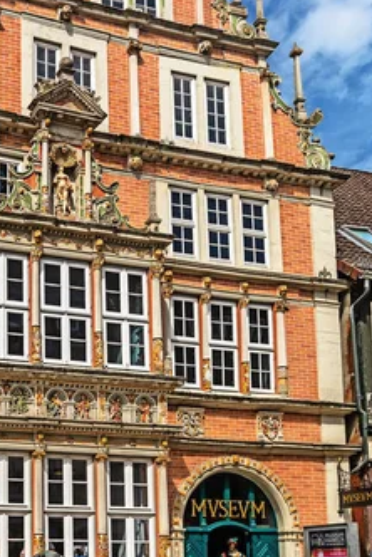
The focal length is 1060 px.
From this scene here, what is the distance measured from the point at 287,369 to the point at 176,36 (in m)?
8.04

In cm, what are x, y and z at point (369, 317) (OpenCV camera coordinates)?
(424, 92, 2475)

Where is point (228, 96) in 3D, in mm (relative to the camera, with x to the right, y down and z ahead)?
(991, -4240, 24917)

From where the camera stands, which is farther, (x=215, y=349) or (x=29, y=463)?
(x=215, y=349)

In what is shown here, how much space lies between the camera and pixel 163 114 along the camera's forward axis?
23797 millimetres

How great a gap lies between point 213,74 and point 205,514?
10003 mm

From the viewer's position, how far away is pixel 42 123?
2142 cm

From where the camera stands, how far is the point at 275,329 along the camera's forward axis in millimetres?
23771

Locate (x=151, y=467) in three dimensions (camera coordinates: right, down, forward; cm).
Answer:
(-66, 364, 2037)

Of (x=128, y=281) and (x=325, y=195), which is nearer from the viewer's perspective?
(x=128, y=281)

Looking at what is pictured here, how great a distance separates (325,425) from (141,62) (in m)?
9.08

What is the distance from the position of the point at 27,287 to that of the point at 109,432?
313cm

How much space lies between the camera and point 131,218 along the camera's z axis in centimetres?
2267

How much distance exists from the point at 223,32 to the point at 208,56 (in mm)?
754

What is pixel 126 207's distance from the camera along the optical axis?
2272cm

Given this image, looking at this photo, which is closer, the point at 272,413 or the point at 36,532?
the point at 36,532

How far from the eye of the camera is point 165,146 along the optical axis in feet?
76.3

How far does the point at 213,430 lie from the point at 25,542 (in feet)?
16.8

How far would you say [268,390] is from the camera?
23.4 metres

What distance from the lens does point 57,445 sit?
1943 centimetres

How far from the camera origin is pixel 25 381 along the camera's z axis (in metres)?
19.3
